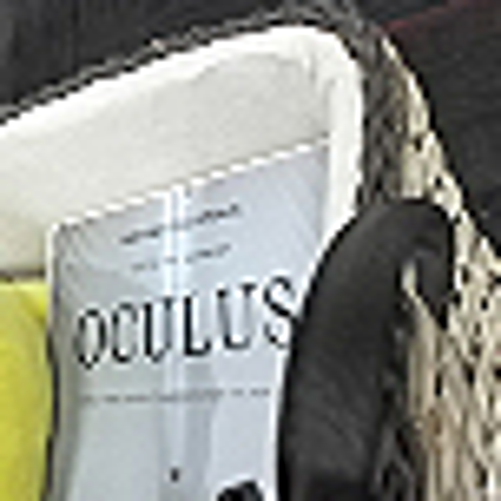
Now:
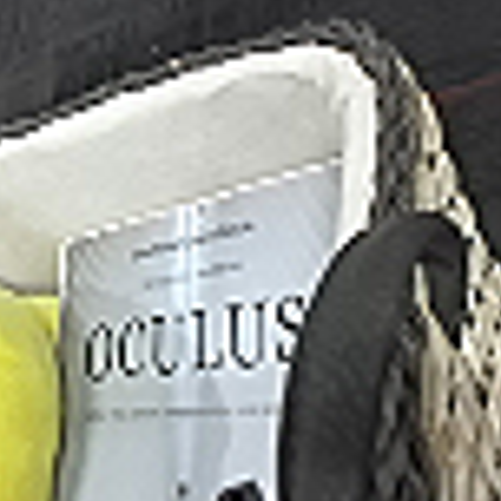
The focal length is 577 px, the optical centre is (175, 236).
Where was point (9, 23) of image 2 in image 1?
out of view
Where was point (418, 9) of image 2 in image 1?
out of view
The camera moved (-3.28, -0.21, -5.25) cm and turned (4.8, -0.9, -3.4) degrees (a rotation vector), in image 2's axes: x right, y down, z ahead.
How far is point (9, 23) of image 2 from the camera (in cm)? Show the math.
In image 1: out of view, so can't triangulate
Estimated depth ~ 148.5 cm
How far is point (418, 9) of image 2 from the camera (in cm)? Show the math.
In image 1: out of view, so can't triangulate
Estimated depth ~ 88.3 cm
